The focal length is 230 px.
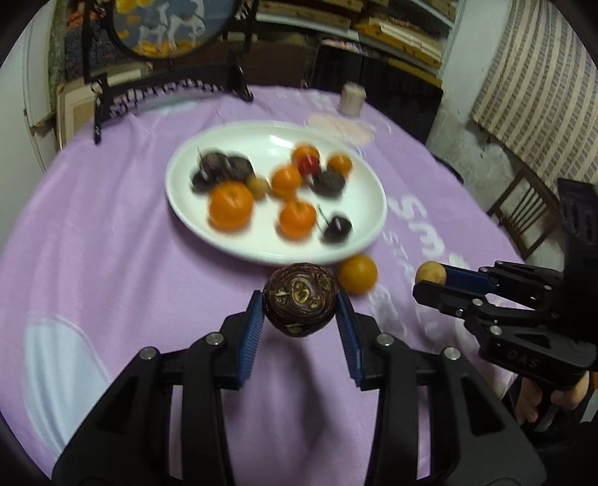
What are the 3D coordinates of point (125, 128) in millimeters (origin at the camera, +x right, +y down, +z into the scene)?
(-353, -221, 328)

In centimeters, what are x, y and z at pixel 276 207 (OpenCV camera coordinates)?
(-2.4, -3.3, 24.8)

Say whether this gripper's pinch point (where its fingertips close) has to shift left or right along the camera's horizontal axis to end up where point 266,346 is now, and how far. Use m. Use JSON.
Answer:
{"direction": "left", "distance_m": 0.024}

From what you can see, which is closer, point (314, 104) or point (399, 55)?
point (314, 104)

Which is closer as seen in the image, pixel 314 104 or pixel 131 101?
pixel 131 101

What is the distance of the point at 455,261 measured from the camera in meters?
0.26

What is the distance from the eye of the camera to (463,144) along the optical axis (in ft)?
3.97

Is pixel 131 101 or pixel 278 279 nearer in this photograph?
pixel 278 279

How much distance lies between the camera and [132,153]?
0.891ft

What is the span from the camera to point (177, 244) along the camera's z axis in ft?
0.64

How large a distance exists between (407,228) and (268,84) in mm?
1130

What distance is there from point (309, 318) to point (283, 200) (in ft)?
0.57

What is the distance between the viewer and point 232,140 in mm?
301

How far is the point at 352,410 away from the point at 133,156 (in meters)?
0.40

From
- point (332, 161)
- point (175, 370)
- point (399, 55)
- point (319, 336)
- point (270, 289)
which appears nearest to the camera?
point (175, 370)

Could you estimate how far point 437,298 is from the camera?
0.429 ft

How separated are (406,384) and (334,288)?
0.07 metres

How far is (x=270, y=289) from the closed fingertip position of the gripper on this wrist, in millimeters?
25

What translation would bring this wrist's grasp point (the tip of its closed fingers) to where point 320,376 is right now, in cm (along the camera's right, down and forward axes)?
(1.6, 6.9, 1.8)

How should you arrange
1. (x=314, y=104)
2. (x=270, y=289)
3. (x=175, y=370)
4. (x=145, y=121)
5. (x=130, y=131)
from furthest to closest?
(x=314, y=104) > (x=145, y=121) > (x=130, y=131) > (x=270, y=289) > (x=175, y=370)

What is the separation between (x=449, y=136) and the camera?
129.5 cm

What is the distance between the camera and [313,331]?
108 mm

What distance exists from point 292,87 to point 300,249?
119.9 cm

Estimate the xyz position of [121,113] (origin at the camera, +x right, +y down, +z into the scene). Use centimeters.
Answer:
(-39.5, -27.4, 33.8)

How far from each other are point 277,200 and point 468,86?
5.681ft

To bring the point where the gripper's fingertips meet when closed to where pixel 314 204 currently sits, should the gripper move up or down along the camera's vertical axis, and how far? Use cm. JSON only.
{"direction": "up", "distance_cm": 7.3}

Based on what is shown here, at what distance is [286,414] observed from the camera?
0.12 m
